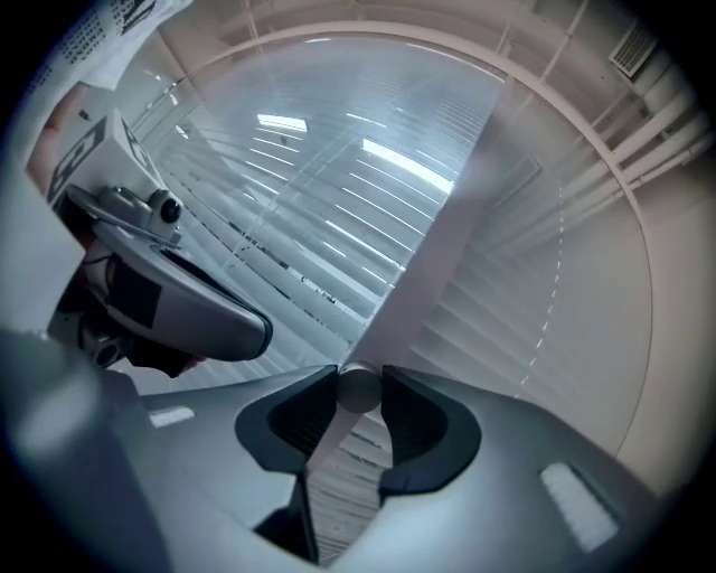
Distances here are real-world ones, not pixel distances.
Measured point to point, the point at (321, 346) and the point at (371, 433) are 3.6 inches apart.
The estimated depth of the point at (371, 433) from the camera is 4.8 inches.
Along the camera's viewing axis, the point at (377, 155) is 7.1 inches out.
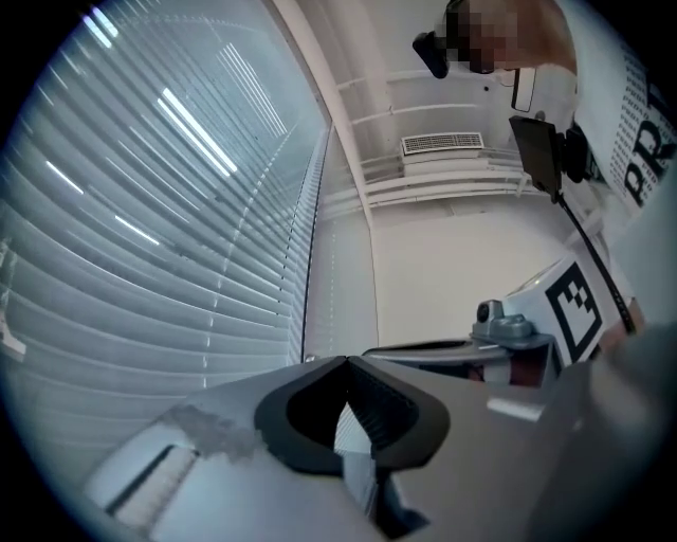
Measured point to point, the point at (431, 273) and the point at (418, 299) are 12.0 inches apart.
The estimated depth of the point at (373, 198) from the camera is 59.4 inches.
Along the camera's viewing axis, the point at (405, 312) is 56.2 inches out.
